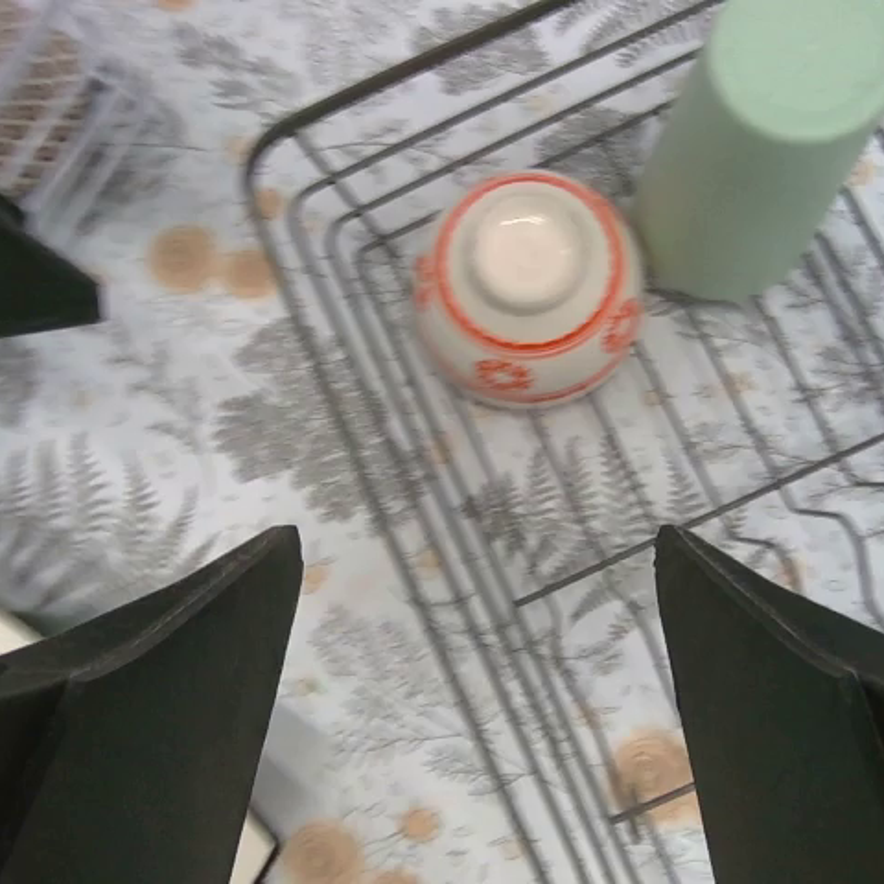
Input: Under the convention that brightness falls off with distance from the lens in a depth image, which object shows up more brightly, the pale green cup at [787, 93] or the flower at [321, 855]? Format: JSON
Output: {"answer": "the pale green cup"}
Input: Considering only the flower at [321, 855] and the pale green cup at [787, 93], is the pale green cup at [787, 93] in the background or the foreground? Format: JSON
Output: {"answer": "the foreground"}
